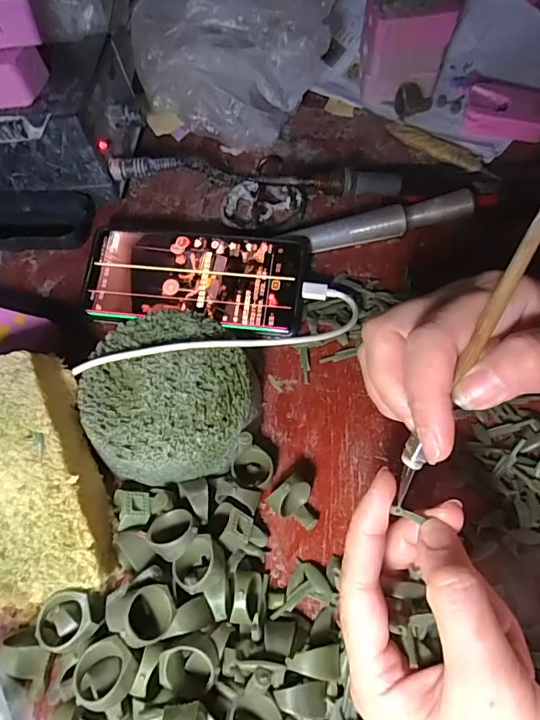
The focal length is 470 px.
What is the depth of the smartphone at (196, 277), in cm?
35.1
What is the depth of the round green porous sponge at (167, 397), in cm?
29.5
